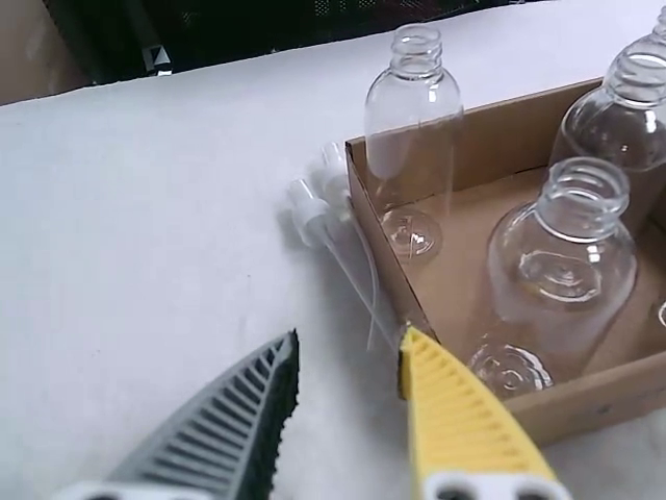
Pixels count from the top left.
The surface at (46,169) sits 28.7 cm from the camera.
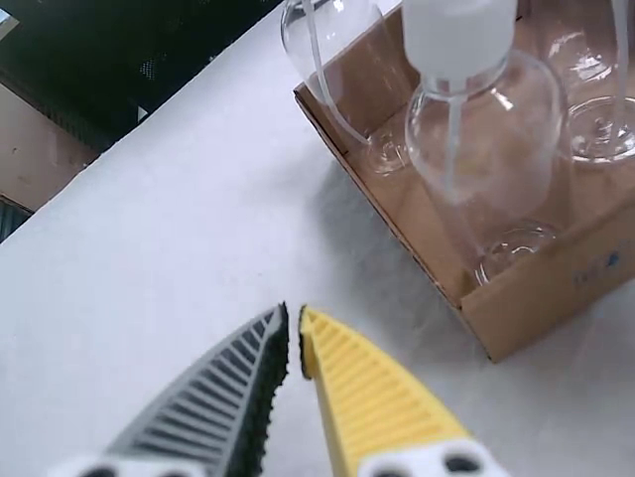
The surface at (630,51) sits 18.5 cm from the camera.
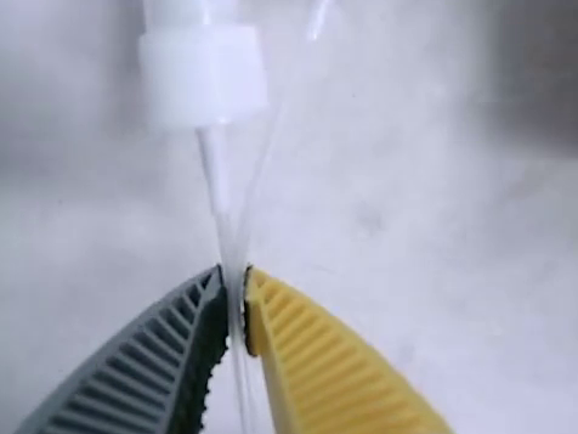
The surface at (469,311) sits 19.5 cm from the camera.
